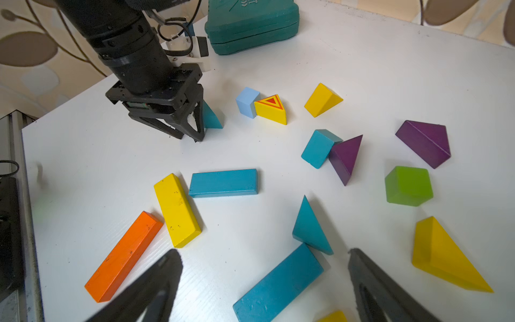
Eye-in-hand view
- remaining stroke from the fingertips to the yellow bar at pixel <176, 210>: 114 millimeters
- the green cube at pixel <408, 185> lateral side vs the fingertips: right
- alignment offset from the tool axis to the yellow triangle block: right by 13 millimeters / up by 26 millimeters
- wrist image vertical delta from the gripper's centerline to the teal wedge at pixel <212, 118>: up by 12 millimeters
- finger-to-big yellow wedge at pixel <443, 259> gap: 169 millimeters
- the teal cube at pixel <319, 147> from gripper fingertips: 170 millimeters
- the purple wedge at pixel <345, 157> horizontal offset from tool tip: right by 97 millimeters
- alignment offset from the tool axis to the pale blue cube at pixel <246, 102>: left by 26 millimeters / up by 34 millimeters
